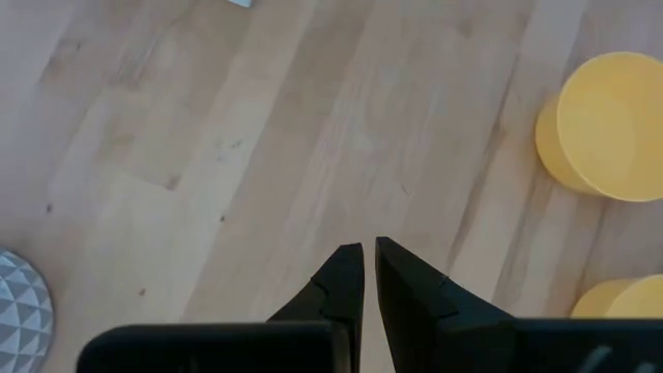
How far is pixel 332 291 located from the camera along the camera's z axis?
0.227 ft

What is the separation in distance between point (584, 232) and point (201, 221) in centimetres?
33.5

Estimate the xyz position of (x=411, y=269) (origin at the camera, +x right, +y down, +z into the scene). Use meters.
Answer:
(0.019, 0.019, 0.080)

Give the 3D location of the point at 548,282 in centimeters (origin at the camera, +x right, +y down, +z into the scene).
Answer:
(18.8, 8.0, 29.2)

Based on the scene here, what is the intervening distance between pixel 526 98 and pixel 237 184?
0.890 feet

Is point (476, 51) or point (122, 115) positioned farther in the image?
point (476, 51)

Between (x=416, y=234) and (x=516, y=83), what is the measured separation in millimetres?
169

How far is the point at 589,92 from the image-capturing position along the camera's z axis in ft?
0.968

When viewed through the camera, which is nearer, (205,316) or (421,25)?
(205,316)

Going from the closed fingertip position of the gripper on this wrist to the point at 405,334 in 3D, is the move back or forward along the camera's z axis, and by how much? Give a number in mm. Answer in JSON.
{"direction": "back", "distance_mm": 35}

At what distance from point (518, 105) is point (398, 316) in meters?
0.294

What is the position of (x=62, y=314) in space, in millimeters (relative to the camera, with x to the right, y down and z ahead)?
(-215, 98, 263)

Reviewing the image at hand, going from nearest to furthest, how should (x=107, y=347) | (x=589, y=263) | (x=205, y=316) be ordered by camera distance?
(x=107, y=347), (x=205, y=316), (x=589, y=263)

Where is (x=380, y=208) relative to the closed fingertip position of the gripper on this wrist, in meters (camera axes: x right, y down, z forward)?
(0.030, -0.003, 0.178)

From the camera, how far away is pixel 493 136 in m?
0.301

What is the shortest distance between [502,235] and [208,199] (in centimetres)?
25.5

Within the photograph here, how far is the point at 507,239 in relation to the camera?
0.960 ft

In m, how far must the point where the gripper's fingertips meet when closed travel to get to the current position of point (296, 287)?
0.183

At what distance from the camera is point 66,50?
28.3cm

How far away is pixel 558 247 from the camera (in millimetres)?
295

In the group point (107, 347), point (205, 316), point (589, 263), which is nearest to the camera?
point (107, 347)

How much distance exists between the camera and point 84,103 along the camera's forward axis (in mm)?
280

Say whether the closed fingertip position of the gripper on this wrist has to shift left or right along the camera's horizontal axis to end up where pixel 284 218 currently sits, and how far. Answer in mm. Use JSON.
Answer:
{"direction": "left", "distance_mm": 52}

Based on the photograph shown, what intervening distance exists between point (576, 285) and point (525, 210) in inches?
3.10

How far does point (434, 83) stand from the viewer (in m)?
0.302

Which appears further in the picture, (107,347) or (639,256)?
(639,256)

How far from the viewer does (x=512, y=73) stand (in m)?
0.308
